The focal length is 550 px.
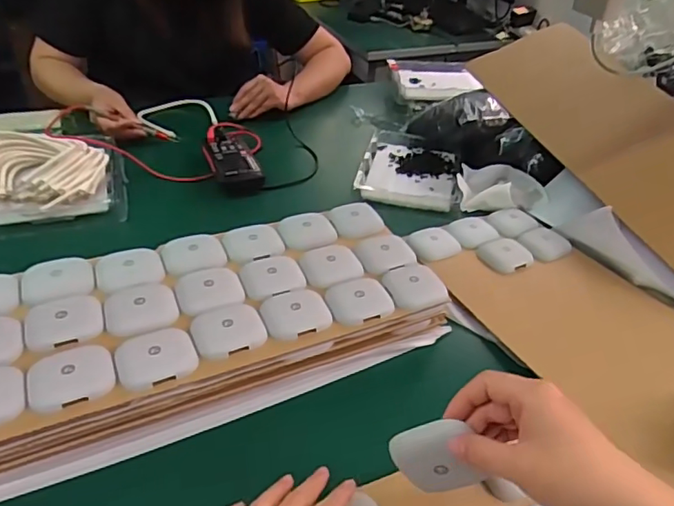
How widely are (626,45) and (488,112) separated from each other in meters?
0.294

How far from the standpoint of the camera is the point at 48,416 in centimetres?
48.4

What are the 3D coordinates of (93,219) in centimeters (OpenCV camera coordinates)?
(-33.3, -4.6, 80.4)

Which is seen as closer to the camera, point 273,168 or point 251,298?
point 251,298

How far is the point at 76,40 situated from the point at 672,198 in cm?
107.8

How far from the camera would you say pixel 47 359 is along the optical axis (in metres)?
0.524

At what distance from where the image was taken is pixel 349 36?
1.729 metres

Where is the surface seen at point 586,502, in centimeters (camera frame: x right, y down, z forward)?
(14.8, 14.8, 31.4)

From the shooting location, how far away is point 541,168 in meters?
0.898

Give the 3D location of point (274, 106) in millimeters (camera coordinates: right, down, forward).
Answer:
(-116, -277, 1066)

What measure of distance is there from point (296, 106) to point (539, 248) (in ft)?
1.899

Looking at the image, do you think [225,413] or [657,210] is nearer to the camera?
[225,413]

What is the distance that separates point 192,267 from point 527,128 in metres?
0.611

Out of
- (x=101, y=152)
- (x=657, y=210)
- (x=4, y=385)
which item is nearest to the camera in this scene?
(x=4, y=385)

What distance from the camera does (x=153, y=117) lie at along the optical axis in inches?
41.50

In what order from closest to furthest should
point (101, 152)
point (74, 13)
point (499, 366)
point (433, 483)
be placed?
point (433, 483), point (499, 366), point (101, 152), point (74, 13)

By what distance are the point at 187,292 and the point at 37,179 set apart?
354mm

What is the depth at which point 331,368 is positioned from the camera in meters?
0.586

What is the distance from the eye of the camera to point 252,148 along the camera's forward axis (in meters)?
0.961

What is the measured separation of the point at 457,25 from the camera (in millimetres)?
1881

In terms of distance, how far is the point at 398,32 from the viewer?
1760 millimetres

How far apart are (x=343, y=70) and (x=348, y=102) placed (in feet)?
0.317

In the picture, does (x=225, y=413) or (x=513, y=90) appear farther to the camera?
(x=513, y=90)
